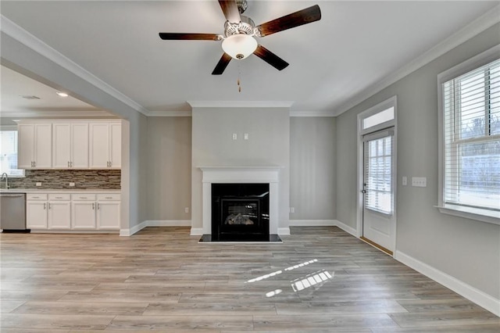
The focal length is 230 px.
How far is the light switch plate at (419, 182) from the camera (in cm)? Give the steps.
Opposite edges: (411, 181), (426, 181)
Real size: about 19.5 cm
Size in pixels = 426 - 411 = 15 px
Distance = focal length * real size / size in pixels = 230 * 19.5 / 15 = 299.0 cm
